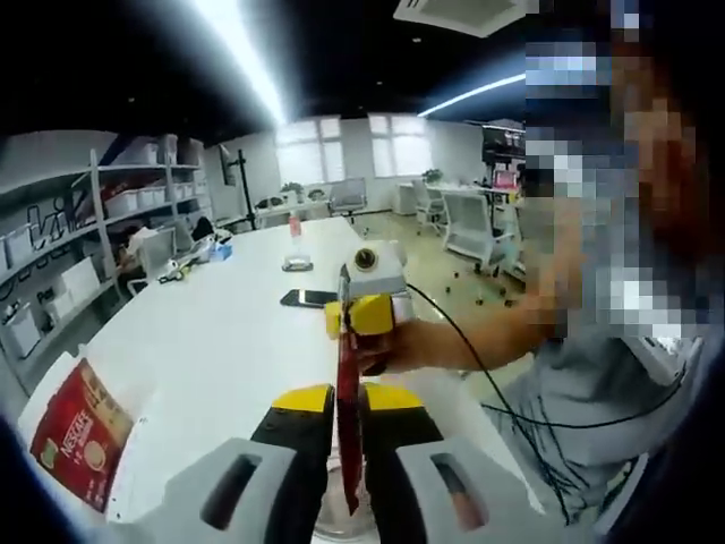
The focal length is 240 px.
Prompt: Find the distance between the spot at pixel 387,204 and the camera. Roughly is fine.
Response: The spot at pixel 387,204 sits 4.97 metres from the camera.

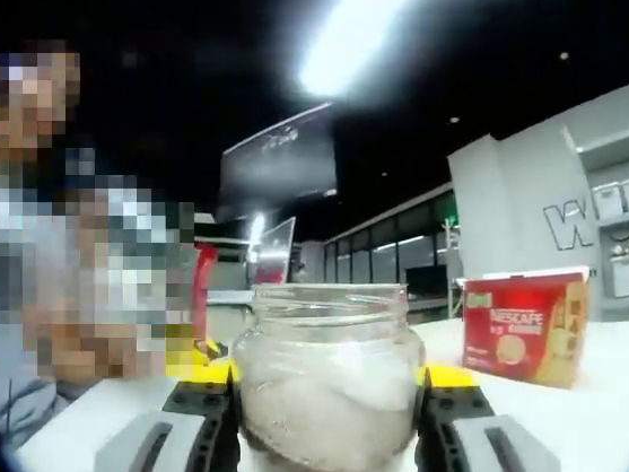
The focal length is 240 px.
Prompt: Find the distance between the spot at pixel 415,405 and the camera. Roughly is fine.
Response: The spot at pixel 415,405 sits 0.07 metres from the camera.

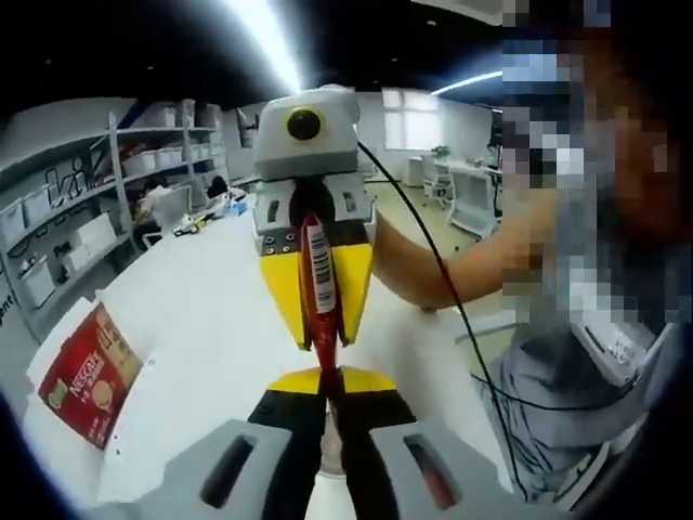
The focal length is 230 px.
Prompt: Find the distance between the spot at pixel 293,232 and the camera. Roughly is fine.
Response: The spot at pixel 293,232 sits 0.13 metres from the camera.

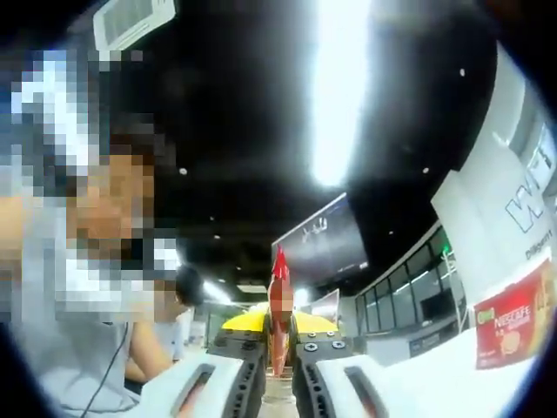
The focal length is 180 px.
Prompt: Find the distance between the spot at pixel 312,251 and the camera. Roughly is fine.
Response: The spot at pixel 312,251 sits 0.86 metres from the camera.

